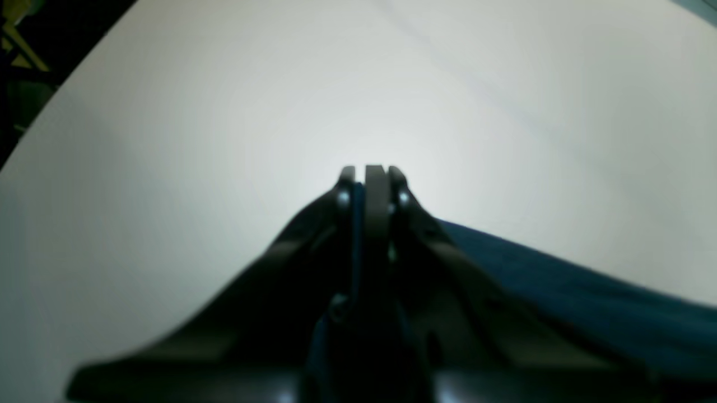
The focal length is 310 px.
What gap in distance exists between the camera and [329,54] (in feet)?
0.992

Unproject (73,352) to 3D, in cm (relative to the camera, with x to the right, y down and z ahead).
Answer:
(-17.8, 9.1, 18.3)

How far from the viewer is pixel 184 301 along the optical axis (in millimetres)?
195

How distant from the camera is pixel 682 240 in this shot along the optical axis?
209 millimetres

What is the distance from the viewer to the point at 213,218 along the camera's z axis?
22.2cm

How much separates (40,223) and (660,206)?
461 millimetres

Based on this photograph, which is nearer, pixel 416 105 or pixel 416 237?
pixel 416 237

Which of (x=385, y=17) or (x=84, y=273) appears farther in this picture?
(x=385, y=17)

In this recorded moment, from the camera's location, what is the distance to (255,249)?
211 millimetres

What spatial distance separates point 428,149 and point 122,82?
0.296 m

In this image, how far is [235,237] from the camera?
0.706ft

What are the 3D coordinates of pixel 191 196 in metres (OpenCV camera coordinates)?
(-0.132, -0.007, 0.231)

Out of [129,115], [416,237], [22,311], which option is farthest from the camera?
[129,115]

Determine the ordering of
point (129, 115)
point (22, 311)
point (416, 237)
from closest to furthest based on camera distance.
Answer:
point (416, 237)
point (22, 311)
point (129, 115)

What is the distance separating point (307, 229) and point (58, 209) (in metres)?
0.257

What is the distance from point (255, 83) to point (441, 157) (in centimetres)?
18.6

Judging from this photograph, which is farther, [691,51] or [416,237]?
[691,51]

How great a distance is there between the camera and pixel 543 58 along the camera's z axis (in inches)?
11.58

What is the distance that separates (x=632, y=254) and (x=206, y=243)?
0.965 ft

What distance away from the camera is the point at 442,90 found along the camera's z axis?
278 millimetres

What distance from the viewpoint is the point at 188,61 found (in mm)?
301

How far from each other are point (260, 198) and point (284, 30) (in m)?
0.202

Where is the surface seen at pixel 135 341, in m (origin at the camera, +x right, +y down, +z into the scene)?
(-0.141, 0.084, 0.185)
